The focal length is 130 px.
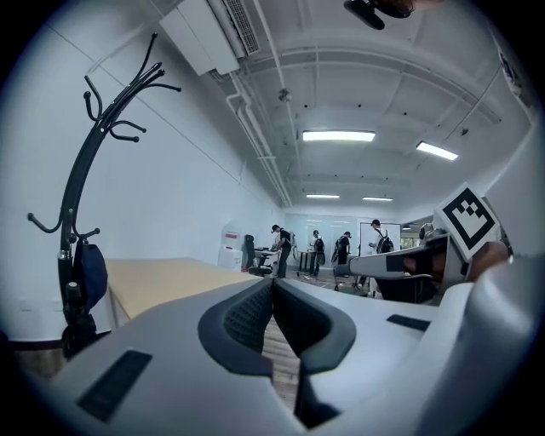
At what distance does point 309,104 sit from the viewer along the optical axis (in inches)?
85.08

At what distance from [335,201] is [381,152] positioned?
8.318 ft

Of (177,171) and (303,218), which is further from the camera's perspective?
(303,218)

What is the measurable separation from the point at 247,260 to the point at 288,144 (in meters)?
3.40

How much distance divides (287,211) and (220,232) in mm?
3723

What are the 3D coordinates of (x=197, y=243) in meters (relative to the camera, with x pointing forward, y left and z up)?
(1.649, 1.068, -0.380)

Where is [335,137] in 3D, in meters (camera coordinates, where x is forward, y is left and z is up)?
(2.129, -1.217, 1.526)

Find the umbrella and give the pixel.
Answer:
(77, 322)

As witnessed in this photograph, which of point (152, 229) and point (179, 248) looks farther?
point (179, 248)

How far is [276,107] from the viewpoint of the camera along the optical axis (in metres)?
2.35

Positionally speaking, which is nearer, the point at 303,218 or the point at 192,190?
the point at 192,190

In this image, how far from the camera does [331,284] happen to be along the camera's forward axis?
3.20 m

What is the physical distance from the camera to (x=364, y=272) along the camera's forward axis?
0.14 meters

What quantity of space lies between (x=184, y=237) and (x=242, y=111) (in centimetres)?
198.5

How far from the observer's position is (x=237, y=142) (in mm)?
2364

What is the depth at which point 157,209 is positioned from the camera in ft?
3.55

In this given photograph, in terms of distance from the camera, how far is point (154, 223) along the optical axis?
1059 millimetres

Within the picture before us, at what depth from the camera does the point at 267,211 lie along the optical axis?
4.39 m
